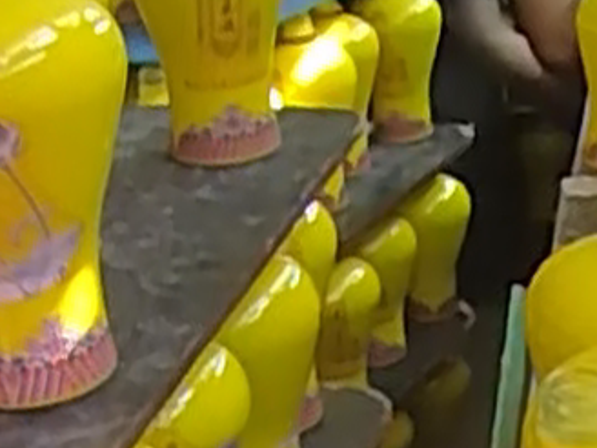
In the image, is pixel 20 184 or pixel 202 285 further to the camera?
pixel 202 285

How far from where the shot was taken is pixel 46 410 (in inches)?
22.71

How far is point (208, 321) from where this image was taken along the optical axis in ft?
2.156

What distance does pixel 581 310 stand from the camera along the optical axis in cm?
70.3

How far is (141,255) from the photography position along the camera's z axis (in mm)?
744

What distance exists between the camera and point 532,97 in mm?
2438

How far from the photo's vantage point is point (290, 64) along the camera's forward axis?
1352 mm

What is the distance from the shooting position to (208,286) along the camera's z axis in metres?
0.699

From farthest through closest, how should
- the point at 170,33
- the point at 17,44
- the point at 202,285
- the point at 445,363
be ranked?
1. the point at 445,363
2. the point at 170,33
3. the point at 202,285
4. the point at 17,44

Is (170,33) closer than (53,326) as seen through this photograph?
No

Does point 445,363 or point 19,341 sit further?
point 445,363

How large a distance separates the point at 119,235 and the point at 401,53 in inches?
31.12

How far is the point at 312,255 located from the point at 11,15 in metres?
0.495

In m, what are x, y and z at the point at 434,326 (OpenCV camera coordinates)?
(0.167, 0.127, 1.737)

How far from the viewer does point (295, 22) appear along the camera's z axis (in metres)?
1.323

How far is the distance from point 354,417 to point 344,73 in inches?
17.21

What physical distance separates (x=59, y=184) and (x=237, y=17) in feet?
0.956

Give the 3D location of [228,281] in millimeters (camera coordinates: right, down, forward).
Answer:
(-35, 29, 707)

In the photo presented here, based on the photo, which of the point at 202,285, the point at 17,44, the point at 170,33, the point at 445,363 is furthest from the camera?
the point at 445,363

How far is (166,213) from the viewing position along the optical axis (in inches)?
31.44

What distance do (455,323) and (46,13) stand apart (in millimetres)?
1262

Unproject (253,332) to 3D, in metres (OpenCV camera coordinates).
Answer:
(-0.027, 0.067, 0.861)

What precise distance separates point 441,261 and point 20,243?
1.108 metres
